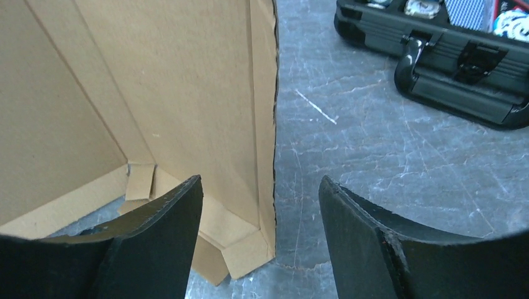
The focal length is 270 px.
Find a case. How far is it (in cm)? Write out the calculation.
Position in the image: (461, 71)
Endpoints: (419, 101), (448, 17)
Size in pixels = sqrt((448 - 419)^2 + (101 - 17)^2) = 89 px
Physical size ≈ 9.6 cm
Distance = focal length * physical size / size in pixels = 270 * 9.6 / 89 = 29.1 cm
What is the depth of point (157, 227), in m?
0.08
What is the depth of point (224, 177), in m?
0.21
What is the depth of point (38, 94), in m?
0.19
